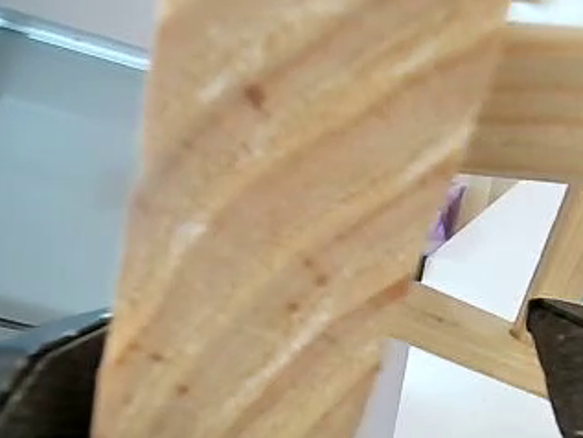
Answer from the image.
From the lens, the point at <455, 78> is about 6.3 centimeters away.
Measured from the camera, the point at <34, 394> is 6.5 centimeters away.
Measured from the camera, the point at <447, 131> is 6.3 centimeters away.
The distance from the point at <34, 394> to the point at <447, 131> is 5.6 centimeters.
